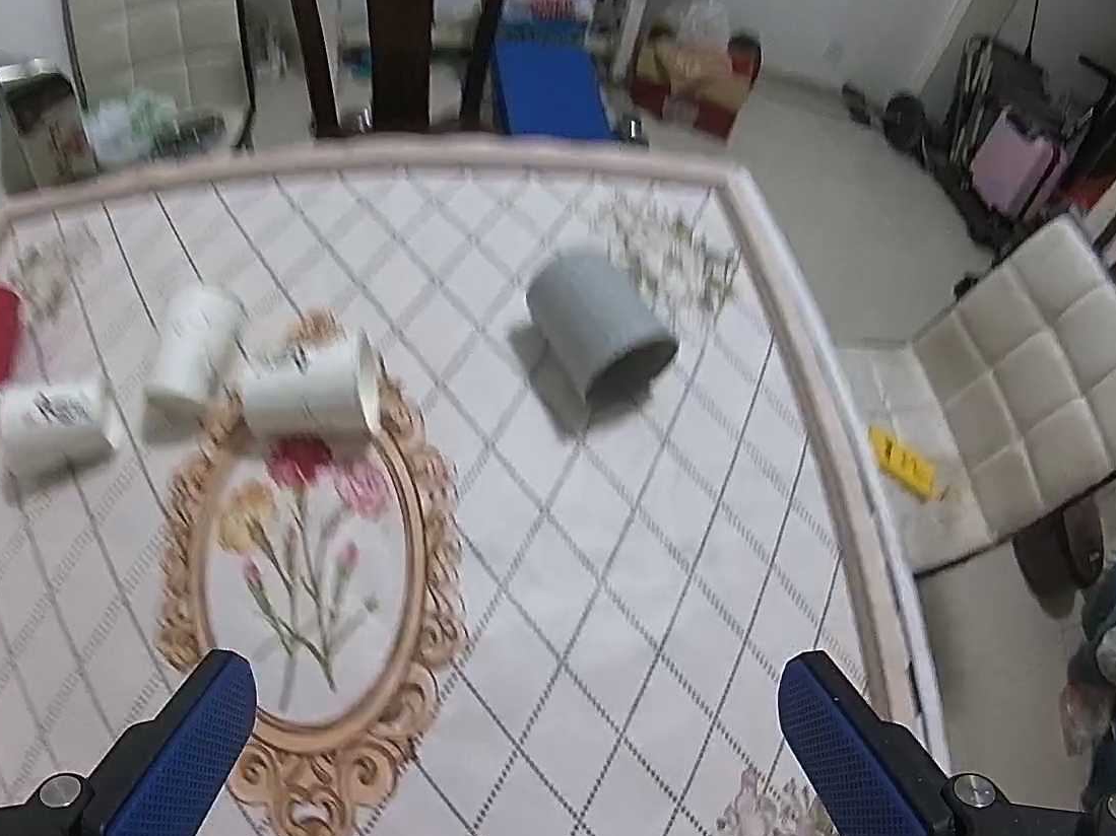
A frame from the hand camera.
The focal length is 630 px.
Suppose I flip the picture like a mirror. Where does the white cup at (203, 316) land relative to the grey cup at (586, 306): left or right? Right
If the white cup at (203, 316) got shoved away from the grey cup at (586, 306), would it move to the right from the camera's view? No
